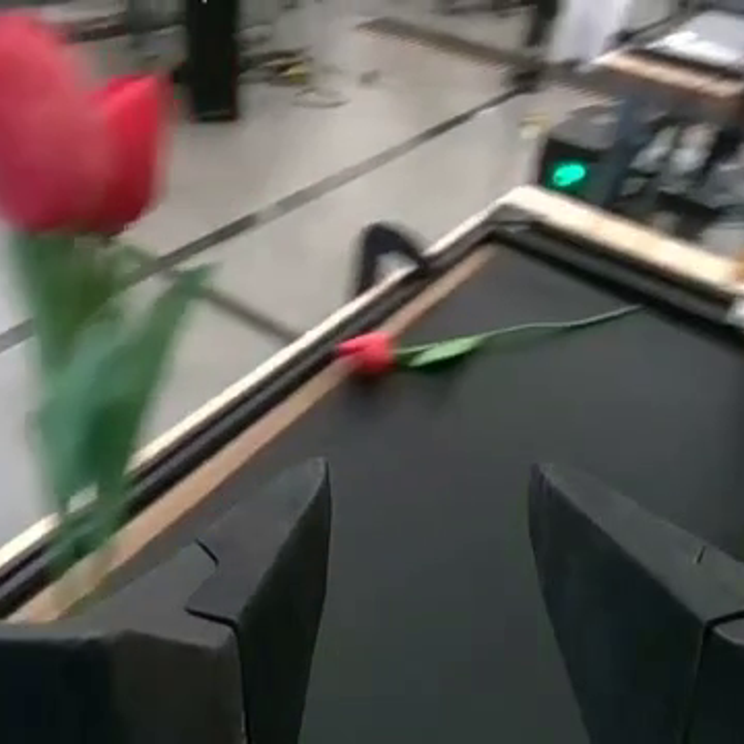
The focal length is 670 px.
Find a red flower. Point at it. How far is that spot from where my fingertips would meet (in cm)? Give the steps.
Where the fingertips would meet: pixel (438, 495), depth ≈ 11.0 cm
Red flower: pixel (135, 96), depth ≈ 18.5 cm
Ahead = object depth − fingertip depth = 18.5 − 11.0 = 7.5 cm
Right of the fingertips ≈ -7.7 cm
Down from the fingertips ≈ -9.7 cm
Total distance = √(ahead² + right² + down²) = √(7.5² + (-7.7)² + (-9.7)²) = 14.5 cm
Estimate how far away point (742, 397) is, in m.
0.616
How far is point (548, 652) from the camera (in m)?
0.411
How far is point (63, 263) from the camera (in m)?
0.184
